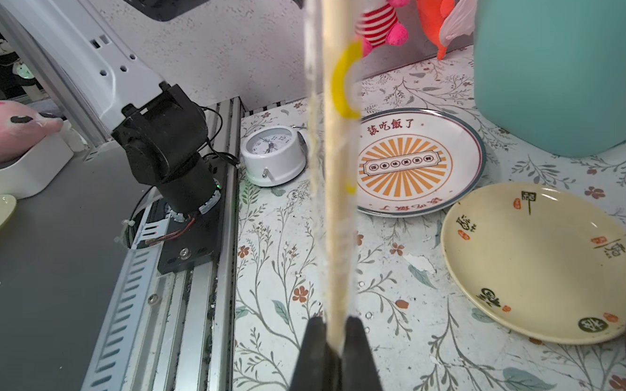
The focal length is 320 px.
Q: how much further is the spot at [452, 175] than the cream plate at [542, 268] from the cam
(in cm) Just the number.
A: 9.1
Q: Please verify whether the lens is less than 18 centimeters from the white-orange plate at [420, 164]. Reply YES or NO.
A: NO.
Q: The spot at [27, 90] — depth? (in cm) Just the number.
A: 97.0
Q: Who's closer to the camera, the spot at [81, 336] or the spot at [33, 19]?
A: spot at [33, 19]
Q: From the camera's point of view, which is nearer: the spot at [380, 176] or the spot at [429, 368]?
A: spot at [429, 368]
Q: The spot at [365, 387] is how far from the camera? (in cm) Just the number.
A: 7.2
